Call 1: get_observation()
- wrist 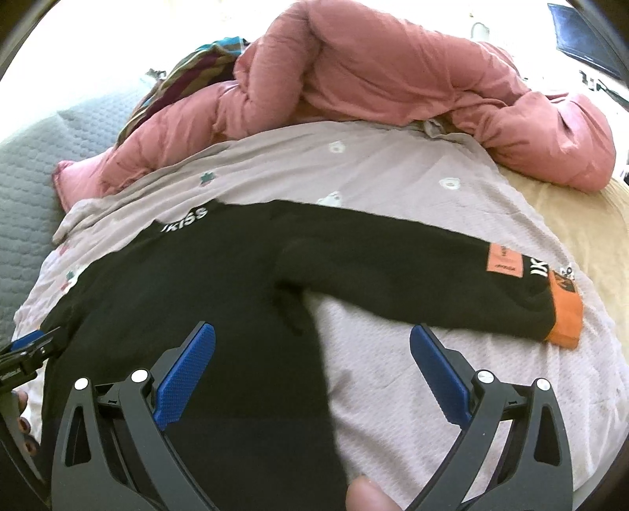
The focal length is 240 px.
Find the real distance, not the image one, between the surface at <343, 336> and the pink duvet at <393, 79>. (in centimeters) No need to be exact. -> about 47 cm
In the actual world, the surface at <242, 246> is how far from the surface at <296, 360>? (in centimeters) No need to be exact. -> about 17 cm
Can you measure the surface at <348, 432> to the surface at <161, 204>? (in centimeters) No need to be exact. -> about 51 cm
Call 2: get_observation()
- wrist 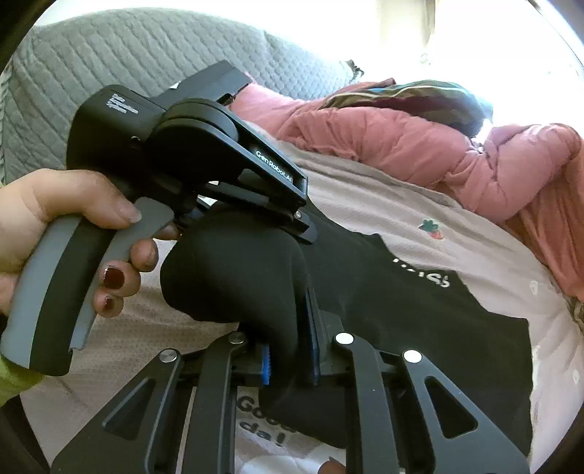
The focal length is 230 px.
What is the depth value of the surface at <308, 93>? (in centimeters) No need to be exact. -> about 103 cm
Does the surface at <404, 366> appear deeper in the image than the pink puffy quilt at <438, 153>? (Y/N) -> N
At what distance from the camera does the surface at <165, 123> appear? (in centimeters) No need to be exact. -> about 6 cm
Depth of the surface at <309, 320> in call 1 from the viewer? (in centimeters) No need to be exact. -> about 20 cm
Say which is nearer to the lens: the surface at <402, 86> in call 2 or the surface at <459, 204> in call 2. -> the surface at <459, 204> in call 2
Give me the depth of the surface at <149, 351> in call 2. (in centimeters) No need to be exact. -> about 13 cm
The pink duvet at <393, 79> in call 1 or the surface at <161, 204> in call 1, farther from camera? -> the surface at <161, 204> in call 1
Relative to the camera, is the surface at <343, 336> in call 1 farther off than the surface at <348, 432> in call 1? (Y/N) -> Y
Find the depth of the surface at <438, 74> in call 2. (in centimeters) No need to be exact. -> about 126 cm
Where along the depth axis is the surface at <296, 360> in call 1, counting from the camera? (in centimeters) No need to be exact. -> about 17 cm
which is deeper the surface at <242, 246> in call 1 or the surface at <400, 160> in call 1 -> the surface at <400, 160> in call 1
